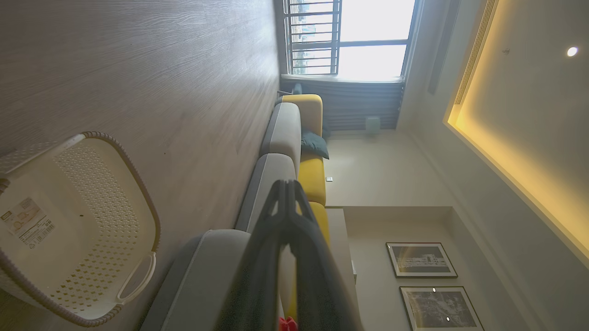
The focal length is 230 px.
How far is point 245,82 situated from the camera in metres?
1.655

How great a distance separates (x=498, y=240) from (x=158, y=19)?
3011 mm

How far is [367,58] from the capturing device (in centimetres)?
353.7

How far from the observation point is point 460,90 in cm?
288.6

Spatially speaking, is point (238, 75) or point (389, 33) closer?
point (238, 75)

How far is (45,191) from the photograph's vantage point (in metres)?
0.397

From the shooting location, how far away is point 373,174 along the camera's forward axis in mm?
2875

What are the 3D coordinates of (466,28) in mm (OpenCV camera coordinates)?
(2238, -1665, 2761)

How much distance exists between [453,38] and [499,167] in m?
1.891

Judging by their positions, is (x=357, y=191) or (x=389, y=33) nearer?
(x=357, y=191)

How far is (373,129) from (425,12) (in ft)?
5.605

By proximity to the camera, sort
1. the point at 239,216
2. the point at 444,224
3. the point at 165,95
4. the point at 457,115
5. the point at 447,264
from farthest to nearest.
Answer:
the point at 457,115
the point at 444,224
the point at 447,264
the point at 239,216
the point at 165,95

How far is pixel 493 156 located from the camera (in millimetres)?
2467

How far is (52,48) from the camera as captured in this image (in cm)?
41.3

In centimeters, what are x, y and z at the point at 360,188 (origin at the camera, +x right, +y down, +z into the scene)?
(81.9, 36.3, 267.6)

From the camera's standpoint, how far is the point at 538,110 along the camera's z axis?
6.690ft

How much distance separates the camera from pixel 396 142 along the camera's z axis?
3.494 metres

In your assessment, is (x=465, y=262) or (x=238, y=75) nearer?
(x=238, y=75)

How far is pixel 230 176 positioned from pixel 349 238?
1.597 metres

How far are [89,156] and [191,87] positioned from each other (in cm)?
61.4

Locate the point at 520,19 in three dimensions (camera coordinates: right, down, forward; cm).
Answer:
(239.7, -145.1, 218.0)

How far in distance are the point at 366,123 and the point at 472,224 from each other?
192.7cm

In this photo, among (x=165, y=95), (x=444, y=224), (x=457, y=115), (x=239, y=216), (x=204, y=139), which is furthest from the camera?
(x=457, y=115)
